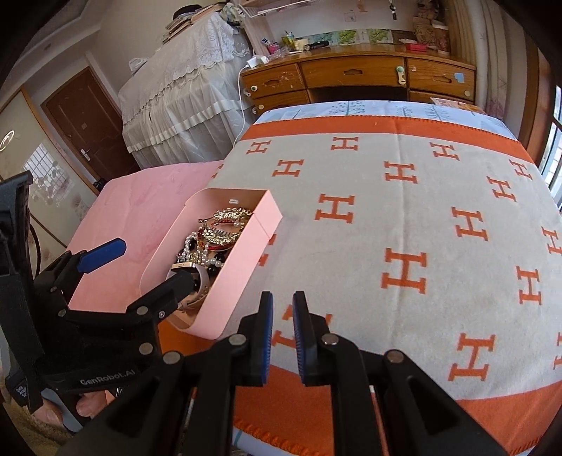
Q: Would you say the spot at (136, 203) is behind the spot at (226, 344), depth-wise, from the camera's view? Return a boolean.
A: true
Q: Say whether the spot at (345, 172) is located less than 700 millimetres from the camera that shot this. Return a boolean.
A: true
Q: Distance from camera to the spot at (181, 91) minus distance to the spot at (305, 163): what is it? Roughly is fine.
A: 691 millimetres
